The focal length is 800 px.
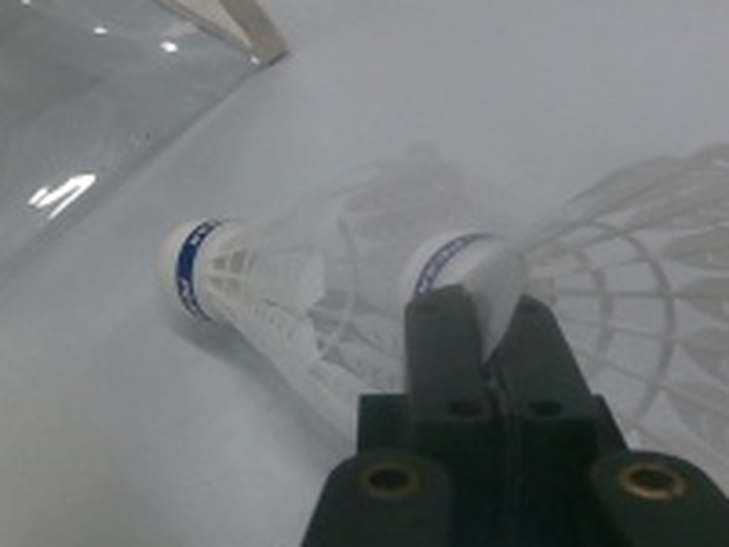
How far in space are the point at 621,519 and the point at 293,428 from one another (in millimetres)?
130

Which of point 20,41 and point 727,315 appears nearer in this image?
point 727,315

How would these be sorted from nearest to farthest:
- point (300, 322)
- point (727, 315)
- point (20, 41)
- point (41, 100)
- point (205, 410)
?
point (727, 315) → point (300, 322) → point (205, 410) → point (41, 100) → point (20, 41)

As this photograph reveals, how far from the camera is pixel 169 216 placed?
0.239 m

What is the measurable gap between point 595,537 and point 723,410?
0.083 metres

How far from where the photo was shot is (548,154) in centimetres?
22.3

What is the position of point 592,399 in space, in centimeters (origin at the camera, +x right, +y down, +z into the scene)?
(2.4, 1.3, 8.2)

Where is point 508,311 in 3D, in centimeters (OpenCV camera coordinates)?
(2.0, 0.5, 11.0)

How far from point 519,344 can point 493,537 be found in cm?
2.5

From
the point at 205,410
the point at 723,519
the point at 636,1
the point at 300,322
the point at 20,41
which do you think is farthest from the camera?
the point at 20,41

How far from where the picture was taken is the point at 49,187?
257mm

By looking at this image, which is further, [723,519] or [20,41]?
[20,41]

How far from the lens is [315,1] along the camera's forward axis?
29.0cm

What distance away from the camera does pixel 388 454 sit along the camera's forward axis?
0.252 feet

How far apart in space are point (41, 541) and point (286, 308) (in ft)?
0.266

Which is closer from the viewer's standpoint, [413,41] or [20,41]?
[413,41]

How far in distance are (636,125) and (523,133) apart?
3.2 cm

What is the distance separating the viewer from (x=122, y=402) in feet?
0.664

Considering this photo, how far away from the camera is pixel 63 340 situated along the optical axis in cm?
21.8

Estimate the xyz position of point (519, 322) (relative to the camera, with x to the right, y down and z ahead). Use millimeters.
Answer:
(21, 7, 107)

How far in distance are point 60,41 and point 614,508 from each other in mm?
294

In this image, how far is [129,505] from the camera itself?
0.185 m

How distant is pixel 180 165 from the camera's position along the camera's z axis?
9.91 inches
